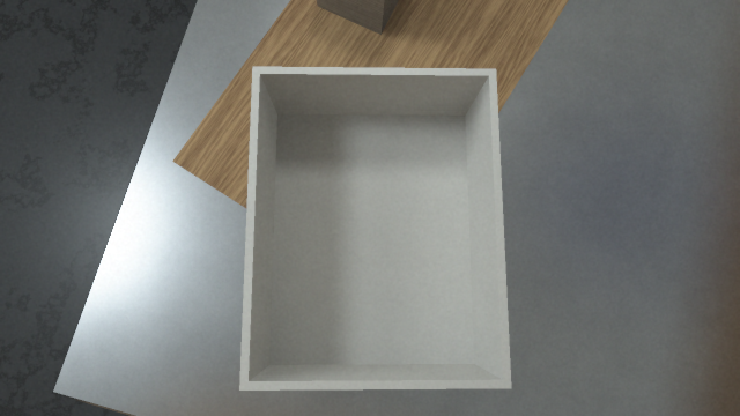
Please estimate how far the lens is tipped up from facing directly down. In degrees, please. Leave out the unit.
10
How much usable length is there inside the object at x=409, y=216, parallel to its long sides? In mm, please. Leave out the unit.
217
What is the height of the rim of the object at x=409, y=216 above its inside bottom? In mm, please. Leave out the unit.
84
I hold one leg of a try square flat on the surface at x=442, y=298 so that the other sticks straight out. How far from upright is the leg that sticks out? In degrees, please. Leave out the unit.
0
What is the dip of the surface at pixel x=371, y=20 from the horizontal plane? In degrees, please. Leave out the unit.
90
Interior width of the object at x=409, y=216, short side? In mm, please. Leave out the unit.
170
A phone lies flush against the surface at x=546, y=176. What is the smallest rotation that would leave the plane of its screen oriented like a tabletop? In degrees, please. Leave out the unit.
0
